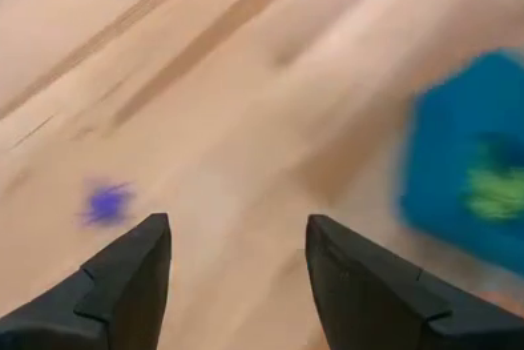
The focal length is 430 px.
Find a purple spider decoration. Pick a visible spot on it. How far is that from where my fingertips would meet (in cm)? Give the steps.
Where the fingertips would meet: at (243, 237), depth ~ 11.0 cm
Purple spider decoration: at (111, 197), depth ~ 25.1 cm
Forward = object depth - fingertip depth = 25.1 - 11.0 = 14.1 cm
Right of the fingertips ~ -6.4 cm
Down from the fingertips ~ 0.2 cm
Straight-line distance = sqrt(forward**2 + right**2 + down**2) = sqrt(14.1**2 + (-6.4)**2 + 0.2**2) = 15.5 cm
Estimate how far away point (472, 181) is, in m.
0.35
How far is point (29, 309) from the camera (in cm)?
6.1
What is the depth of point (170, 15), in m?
0.29
